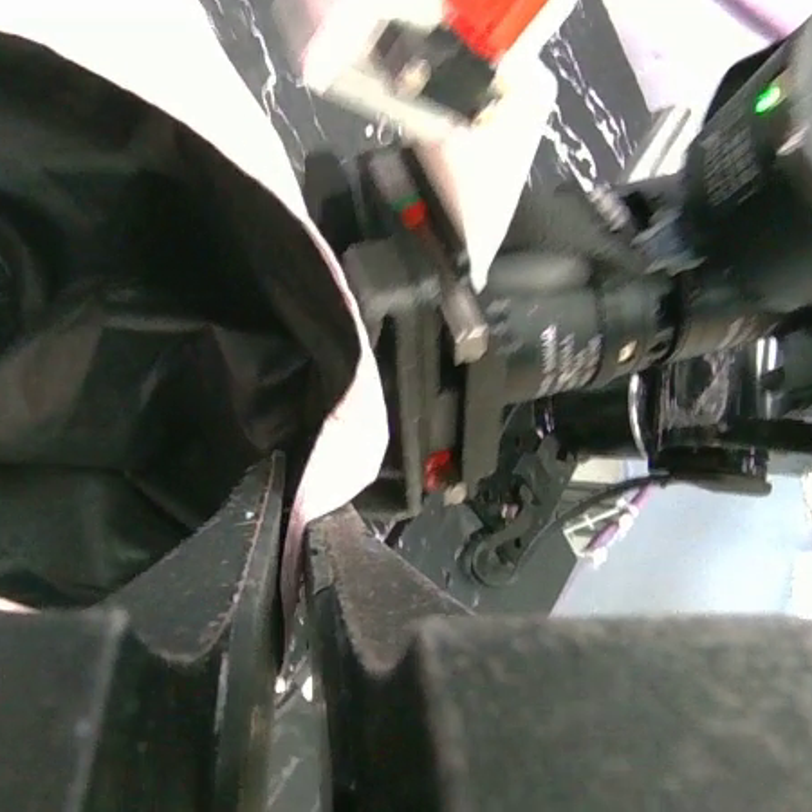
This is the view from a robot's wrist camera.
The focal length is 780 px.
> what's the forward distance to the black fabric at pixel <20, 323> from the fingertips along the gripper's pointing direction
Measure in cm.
8.4 cm along the approach axis.
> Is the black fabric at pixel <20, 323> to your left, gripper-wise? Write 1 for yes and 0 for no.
1
